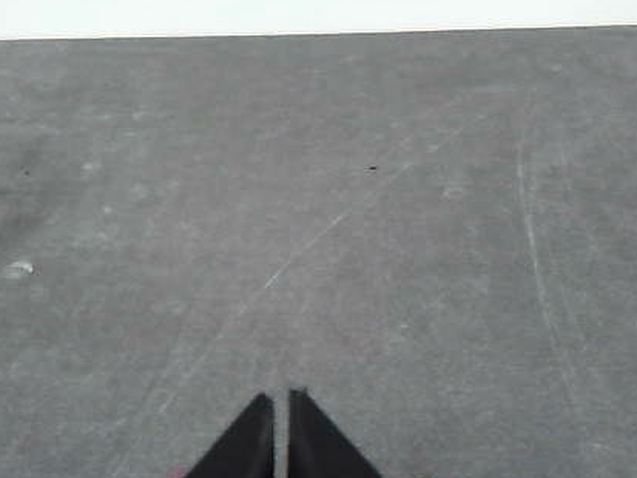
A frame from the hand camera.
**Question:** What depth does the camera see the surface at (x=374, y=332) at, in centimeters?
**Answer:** Its depth is about 33.2cm.

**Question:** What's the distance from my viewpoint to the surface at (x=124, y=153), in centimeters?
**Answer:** Somewhere near 49.2cm.

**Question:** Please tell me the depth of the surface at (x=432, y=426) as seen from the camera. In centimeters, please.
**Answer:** The camera is 28.5cm from the surface at (x=432, y=426).

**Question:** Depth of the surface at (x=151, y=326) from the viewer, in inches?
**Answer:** It's roughly 13.2in from the lens.

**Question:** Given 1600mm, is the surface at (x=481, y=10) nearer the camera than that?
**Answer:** yes

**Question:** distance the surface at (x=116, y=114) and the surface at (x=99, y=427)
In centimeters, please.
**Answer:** Around 33.1cm.

